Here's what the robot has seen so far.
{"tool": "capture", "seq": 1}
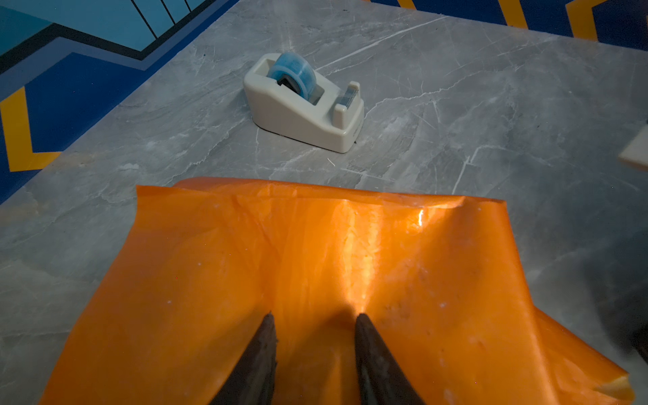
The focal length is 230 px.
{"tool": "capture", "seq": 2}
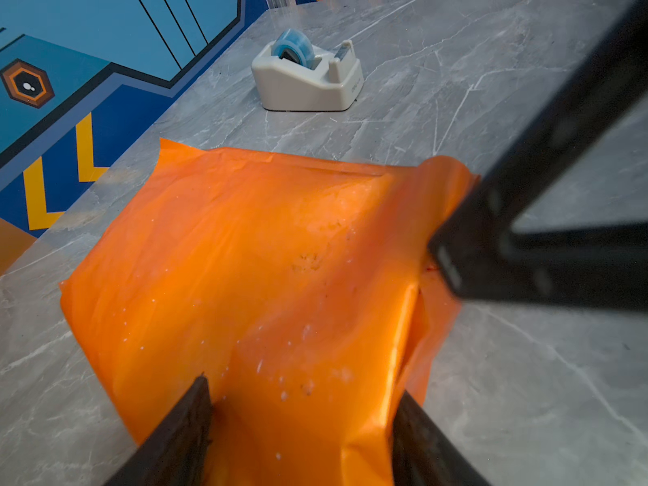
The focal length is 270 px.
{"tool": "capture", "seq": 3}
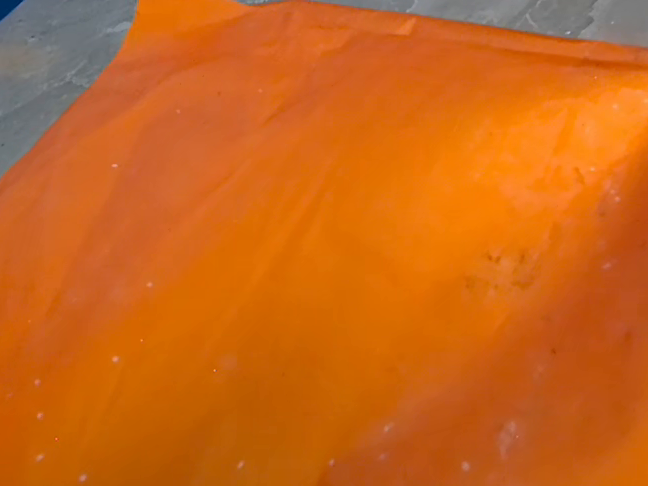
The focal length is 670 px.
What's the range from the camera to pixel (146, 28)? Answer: 19 cm
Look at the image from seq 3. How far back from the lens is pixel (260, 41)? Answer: 17 cm
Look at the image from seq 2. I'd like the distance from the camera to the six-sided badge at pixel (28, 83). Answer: 29 cm
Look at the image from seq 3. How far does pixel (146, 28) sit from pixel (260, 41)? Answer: 4 cm
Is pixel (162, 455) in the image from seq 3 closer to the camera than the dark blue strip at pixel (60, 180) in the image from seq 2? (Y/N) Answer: Y
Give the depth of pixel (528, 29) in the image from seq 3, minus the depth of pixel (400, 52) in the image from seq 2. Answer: -6 cm
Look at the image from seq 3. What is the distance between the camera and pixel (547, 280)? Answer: 10 cm
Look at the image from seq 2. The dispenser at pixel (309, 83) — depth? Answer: 28 cm
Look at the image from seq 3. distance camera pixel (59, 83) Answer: 37 cm
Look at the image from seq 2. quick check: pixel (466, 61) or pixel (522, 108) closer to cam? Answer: pixel (522, 108)
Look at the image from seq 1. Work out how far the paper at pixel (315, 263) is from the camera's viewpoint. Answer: 11 cm
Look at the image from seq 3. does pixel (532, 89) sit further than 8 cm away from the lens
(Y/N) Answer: Y
